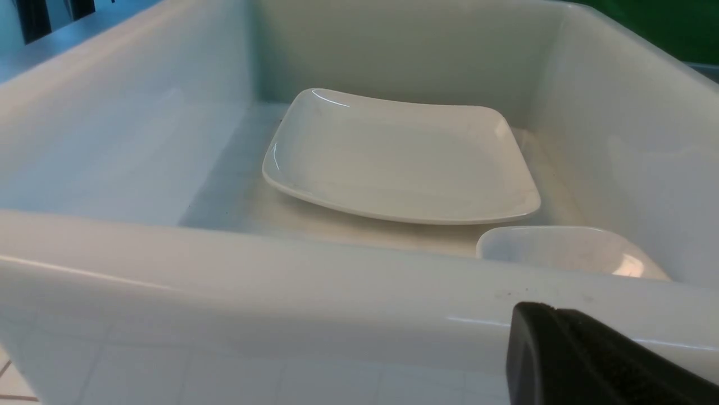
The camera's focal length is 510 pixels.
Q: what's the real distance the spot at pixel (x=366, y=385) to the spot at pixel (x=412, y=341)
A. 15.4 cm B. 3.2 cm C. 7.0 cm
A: B
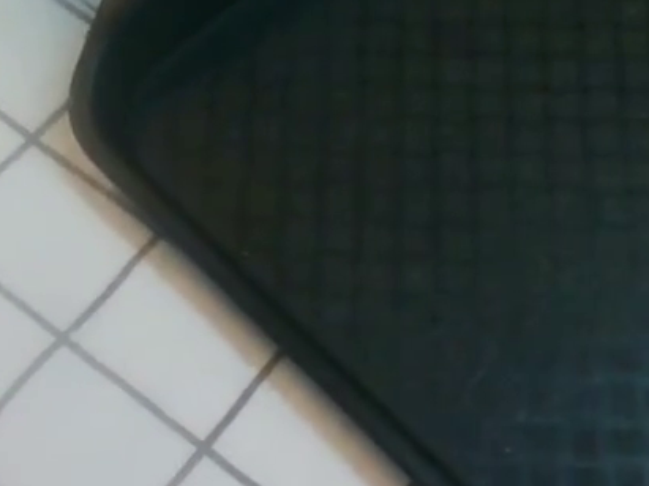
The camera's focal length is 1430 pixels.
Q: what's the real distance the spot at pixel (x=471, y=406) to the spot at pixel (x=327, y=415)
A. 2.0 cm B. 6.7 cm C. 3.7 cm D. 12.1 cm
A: C
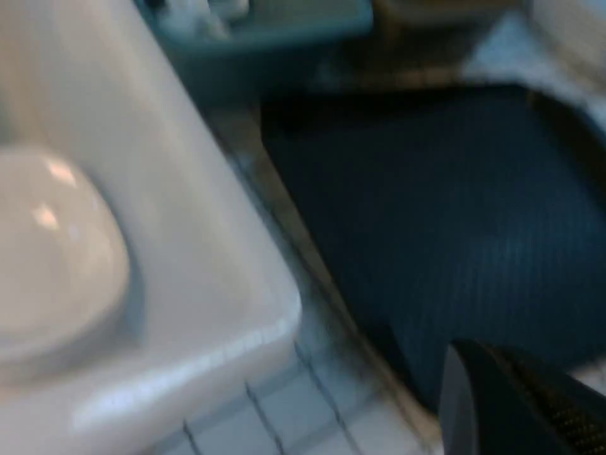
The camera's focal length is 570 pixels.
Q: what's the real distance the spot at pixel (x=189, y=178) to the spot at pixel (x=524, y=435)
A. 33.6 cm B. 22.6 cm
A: B
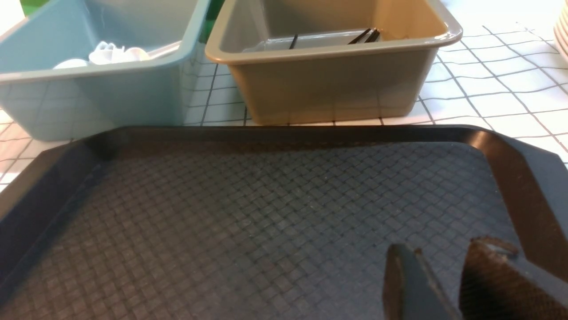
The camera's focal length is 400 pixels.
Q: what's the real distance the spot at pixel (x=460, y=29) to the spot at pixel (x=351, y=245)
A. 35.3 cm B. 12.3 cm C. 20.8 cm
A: C
